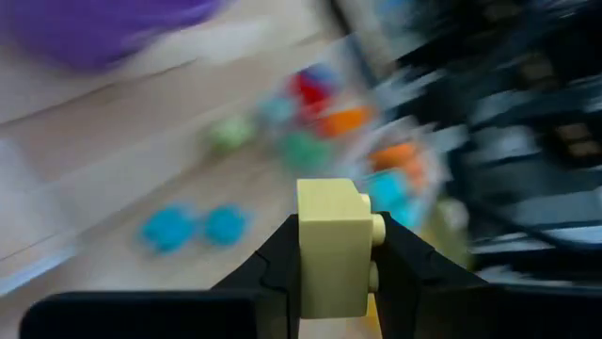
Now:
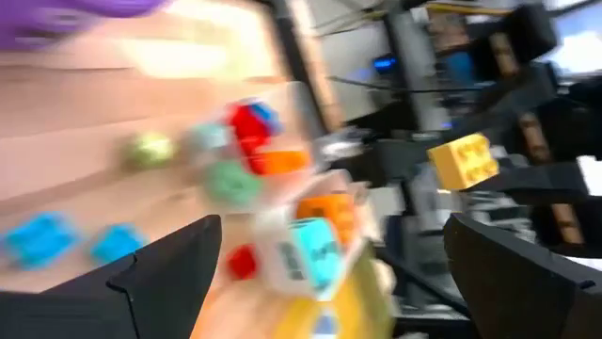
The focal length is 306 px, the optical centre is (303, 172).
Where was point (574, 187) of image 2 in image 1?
moved
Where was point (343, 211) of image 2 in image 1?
[411, 159]
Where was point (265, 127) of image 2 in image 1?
[323, 90]
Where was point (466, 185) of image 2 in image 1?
moved
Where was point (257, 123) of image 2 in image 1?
[315, 88]
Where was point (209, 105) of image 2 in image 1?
[267, 79]
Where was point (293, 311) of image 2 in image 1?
hidden
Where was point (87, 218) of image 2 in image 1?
[196, 205]
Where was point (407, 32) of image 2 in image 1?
out of view
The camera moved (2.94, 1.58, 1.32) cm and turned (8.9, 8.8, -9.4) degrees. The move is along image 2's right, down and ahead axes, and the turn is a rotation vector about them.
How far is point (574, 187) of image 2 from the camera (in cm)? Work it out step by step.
In image 1: it moved, so can't triangulate
Depth by eye ≈ 20.1 cm
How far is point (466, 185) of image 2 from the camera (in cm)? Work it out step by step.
In image 1: it moved, so can't triangulate
Depth by eye ≈ 19.0 cm
